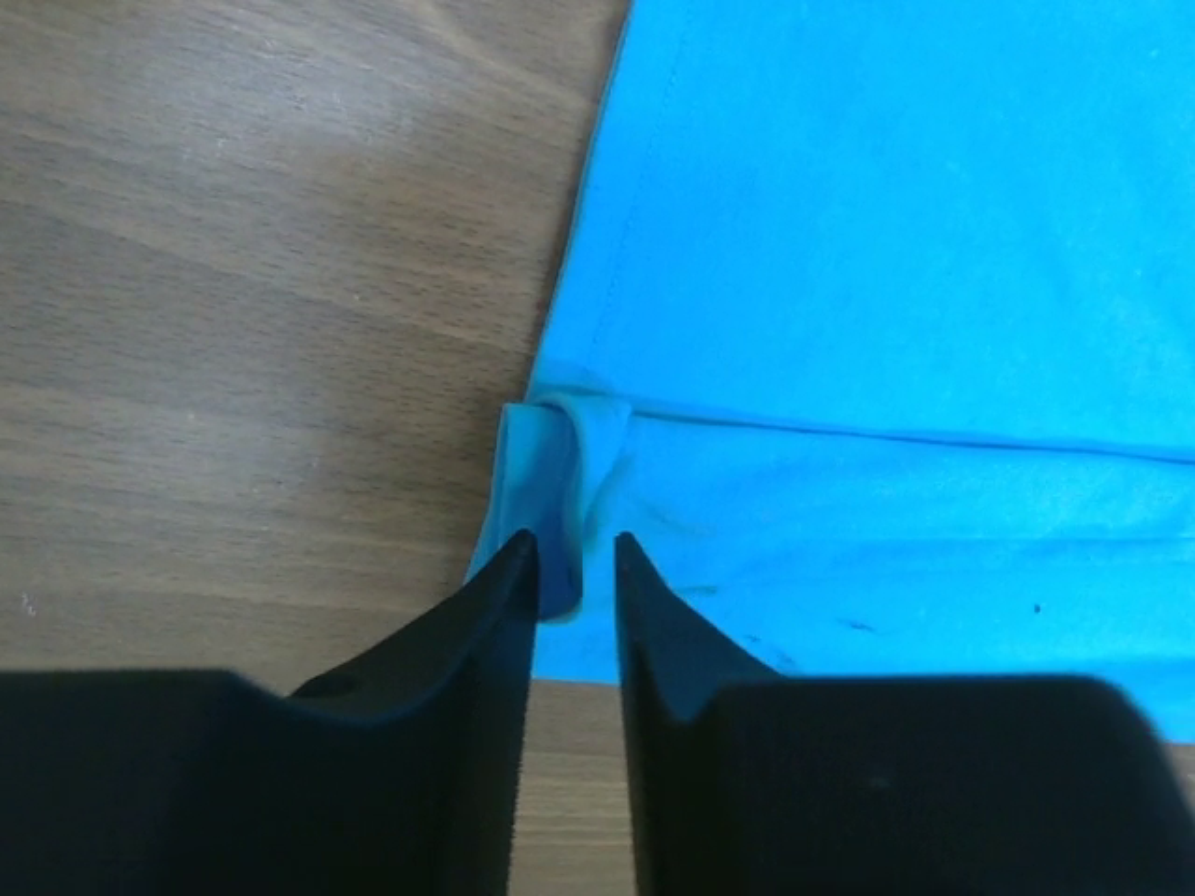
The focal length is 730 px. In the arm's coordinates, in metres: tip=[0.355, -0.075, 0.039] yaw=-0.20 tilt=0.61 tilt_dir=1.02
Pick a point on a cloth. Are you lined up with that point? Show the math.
Cloth: at (865, 363)
Going straight down, the gripper lands at: (566, 540)
Offset right in the picture: about 0.076 m
Offset up in the picture: about 0.032 m
Picture right, in the arm's axes = (cos(yaw), sin(yaw)) = (cos(-0.20), sin(-0.20)) = (0.980, -0.199)
Picture up, in the arm's axes = (-sin(yaw), cos(yaw)) = (0.199, 0.980)
Move = offset right * picture right + offset up * picture up = 0.076 * (0.980, -0.199) + 0.032 * (0.199, 0.980) = (0.081, 0.016) m
Target = tip + move = (0.355, -0.075) + (0.081, 0.016) = (0.436, -0.059) m
Distance to move = sqrt(0.081^2 + 0.016^2) = 0.083 m
Lined up (within 0.02 m)? 0.083 >= 0.02, so no
